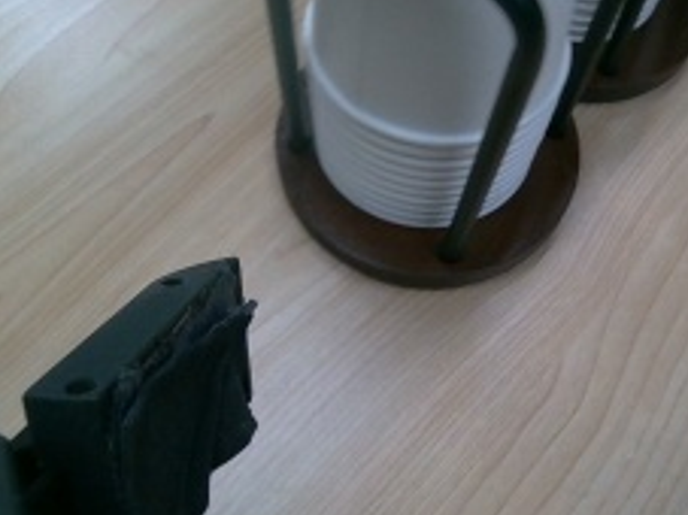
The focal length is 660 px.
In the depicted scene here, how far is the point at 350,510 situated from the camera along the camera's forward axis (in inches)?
7.49

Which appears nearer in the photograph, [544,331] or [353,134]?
[353,134]

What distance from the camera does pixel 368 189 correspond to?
20.5cm

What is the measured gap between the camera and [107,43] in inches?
10.56

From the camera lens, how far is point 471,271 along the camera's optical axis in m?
0.209

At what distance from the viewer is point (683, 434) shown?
0.194 meters

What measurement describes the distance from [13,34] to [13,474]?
0.808 feet

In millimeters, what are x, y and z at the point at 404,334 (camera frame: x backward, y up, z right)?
(-213, -25, 20)

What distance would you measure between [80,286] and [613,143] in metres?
0.194

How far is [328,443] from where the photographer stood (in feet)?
0.653

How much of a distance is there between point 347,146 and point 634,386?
11.9 centimetres

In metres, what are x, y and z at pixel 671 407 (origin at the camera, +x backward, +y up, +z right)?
(-0.197, -0.048, 0.105)

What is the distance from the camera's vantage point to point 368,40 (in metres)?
0.157

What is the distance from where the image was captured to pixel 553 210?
219 mm

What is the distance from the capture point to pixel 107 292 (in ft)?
0.734

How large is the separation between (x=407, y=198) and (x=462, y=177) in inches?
0.78

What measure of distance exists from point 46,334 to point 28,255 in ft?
0.095

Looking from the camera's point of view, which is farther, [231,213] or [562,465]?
[231,213]

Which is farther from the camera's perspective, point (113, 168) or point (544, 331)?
point (113, 168)

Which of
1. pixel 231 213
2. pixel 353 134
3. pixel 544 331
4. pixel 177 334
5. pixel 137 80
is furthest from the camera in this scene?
pixel 137 80

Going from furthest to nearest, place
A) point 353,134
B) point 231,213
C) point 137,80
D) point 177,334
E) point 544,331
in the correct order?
1. point 137,80
2. point 231,213
3. point 544,331
4. point 353,134
5. point 177,334

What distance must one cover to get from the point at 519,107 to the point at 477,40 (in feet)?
0.074

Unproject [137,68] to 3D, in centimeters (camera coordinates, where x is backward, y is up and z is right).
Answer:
(-26.3, 7.0, -7.5)
